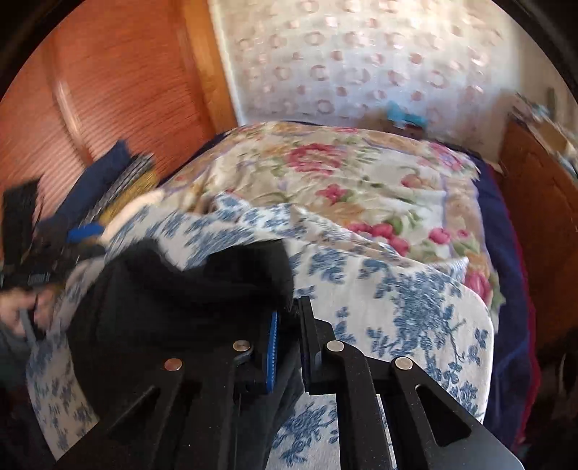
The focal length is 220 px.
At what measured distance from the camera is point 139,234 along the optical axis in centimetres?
31.3

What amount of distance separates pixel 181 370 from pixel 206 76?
2.311 m

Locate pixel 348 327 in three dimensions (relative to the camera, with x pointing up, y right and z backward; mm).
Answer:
(-66, 53, -179)

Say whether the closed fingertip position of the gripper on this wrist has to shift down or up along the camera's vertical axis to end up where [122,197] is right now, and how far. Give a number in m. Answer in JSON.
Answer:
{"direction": "up", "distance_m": 0.123}

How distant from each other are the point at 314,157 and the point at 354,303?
0.860 m

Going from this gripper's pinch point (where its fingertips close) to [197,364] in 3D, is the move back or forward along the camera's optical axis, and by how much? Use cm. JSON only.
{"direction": "back", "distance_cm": 6.5}

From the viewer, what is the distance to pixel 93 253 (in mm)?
177

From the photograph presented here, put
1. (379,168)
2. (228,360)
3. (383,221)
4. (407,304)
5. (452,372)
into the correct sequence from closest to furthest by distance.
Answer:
1. (228,360)
2. (452,372)
3. (407,304)
4. (383,221)
5. (379,168)

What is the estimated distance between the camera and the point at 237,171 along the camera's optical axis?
0.910 m

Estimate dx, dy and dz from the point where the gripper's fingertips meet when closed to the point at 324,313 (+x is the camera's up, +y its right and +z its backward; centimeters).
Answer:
(-2.0, 3.2, -6.2)

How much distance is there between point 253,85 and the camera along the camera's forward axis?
68.12 inches

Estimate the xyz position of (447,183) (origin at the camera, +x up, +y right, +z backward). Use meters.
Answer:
(0.257, 0.636, -0.705)

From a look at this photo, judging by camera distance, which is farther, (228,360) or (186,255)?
(186,255)

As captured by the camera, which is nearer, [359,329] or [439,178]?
[359,329]

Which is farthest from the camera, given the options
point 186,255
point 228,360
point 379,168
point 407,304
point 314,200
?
point 379,168

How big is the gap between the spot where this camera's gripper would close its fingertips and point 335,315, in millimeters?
75

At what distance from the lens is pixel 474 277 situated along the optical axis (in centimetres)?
44.1

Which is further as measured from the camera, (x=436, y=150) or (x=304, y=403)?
(x=436, y=150)

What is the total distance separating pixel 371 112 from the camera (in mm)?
1504

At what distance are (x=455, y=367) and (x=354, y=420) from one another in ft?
0.544

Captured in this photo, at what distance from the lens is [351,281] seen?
0.208 meters

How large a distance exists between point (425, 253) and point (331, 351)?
1.831ft

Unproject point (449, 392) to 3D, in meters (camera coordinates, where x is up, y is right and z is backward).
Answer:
(-0.117, 0.133, -0.120)

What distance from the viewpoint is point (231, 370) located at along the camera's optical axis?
2.50 inches

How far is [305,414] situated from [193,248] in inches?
8.79

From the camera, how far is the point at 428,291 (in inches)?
7.28

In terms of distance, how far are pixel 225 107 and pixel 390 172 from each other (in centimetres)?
189.4
